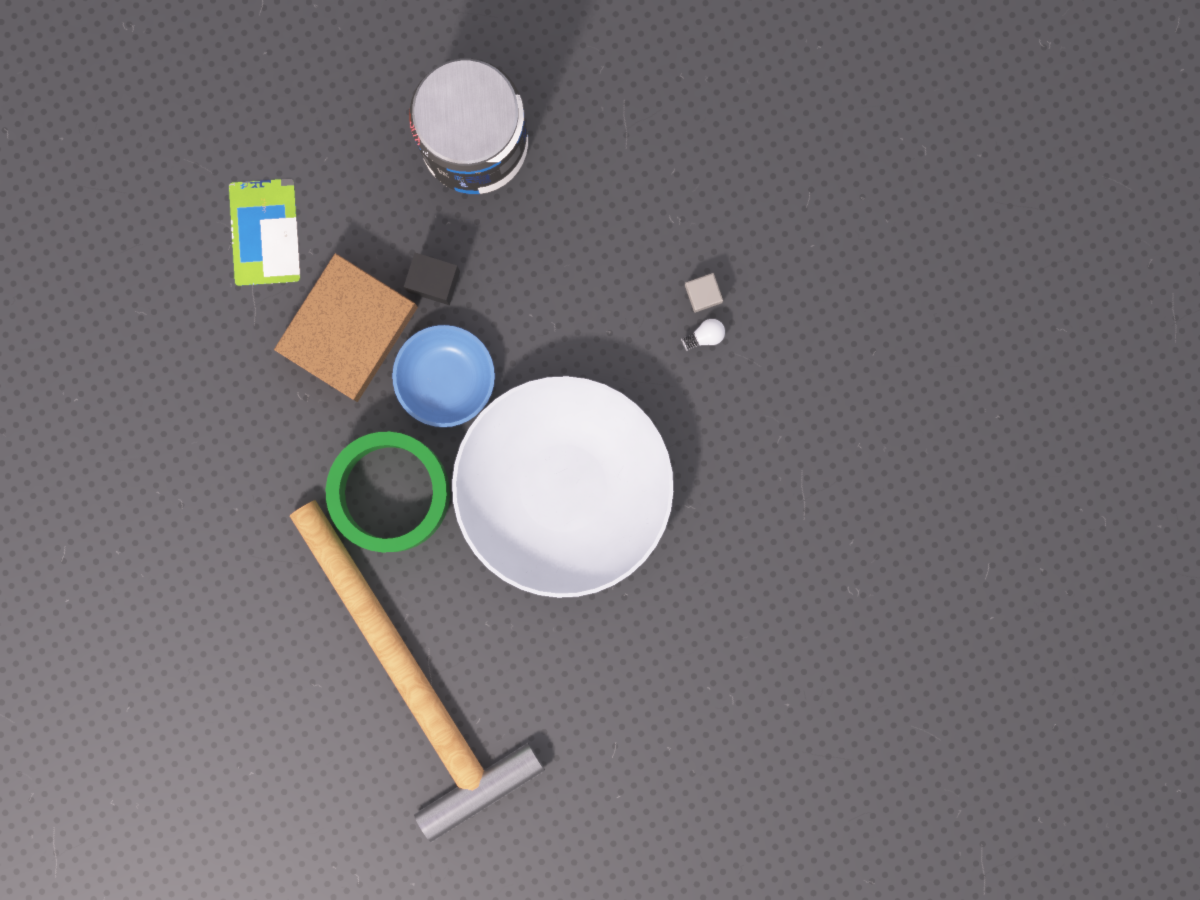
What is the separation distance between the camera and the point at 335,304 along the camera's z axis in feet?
6.749

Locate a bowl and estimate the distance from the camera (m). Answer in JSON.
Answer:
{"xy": [562, 486], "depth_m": 2.085}

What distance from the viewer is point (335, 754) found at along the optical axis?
2.081m

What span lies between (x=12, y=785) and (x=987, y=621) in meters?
0.816

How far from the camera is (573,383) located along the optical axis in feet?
6.726

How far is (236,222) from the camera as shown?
82.55 inches

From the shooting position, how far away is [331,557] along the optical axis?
206.1 centimetres

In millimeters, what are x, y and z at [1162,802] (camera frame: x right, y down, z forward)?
(464, 290, 2079)

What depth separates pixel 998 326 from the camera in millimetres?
2094

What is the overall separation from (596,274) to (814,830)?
49.3 centimetres

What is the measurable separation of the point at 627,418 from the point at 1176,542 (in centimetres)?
46.6

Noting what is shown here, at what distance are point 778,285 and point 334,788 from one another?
55.5cm

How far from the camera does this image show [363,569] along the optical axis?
208.6 cm

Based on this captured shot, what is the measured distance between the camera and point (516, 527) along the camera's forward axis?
2.082 metres

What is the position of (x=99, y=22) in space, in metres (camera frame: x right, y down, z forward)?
(-0.418, -0.357, 2.104)
